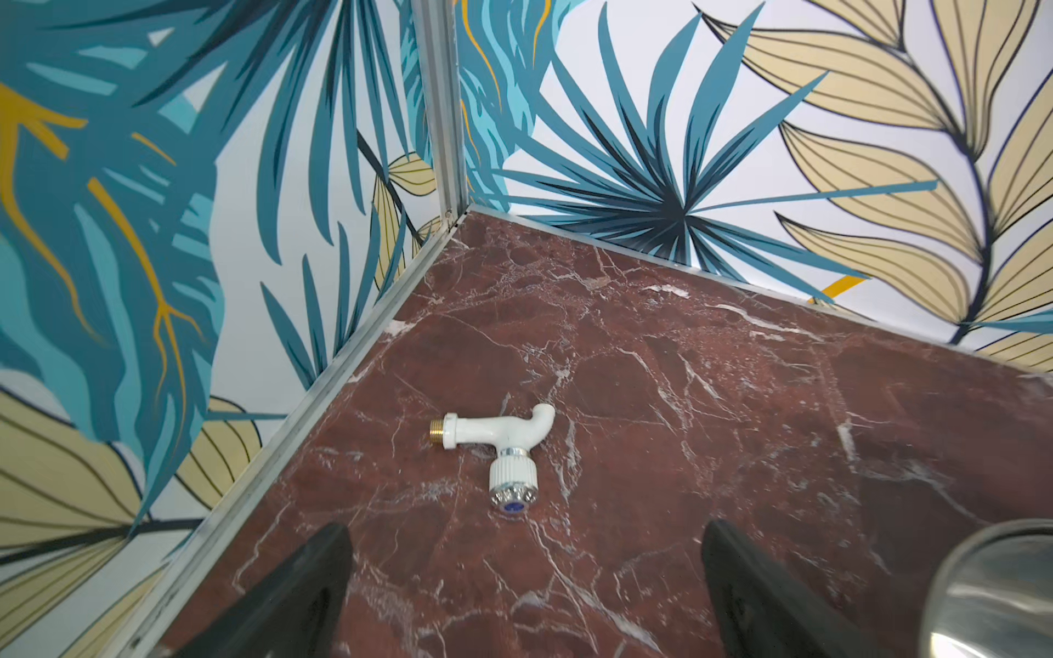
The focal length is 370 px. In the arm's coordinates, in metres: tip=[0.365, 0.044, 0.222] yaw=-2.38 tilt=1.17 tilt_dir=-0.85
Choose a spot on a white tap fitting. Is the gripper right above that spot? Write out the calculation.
White tap fitting: at (502, 440)
Where the gripper would land: (495, 613)
Error right in the image ≈ 0.000 m
Error up in the image ≈ 0.105 m
Image right, in the arm's axes = (cos(yaw), sin(yaw)) = (cos(-2.38), sin(-2.38)) = (-0.724, -0.690)
Image up, in the arm's axes = (-sin(yaw), cos(yaw)) = (0.690, -0.724)
Move = error right × image right + error up × image up = 0.000 × (-0.724, -0.690) + 0.105 × (0.690, -0.724) = (0.072, -0.076) m
Target = tip + move = (0.365, 0.044) + (0.072, -0.076) = (0.437, -0.032) m
Length of the move = √(0.072² + (-0.076)²) = 0.105 m
Lined up (within 0.02 m)? 0.105 ≥ 0.02, so no
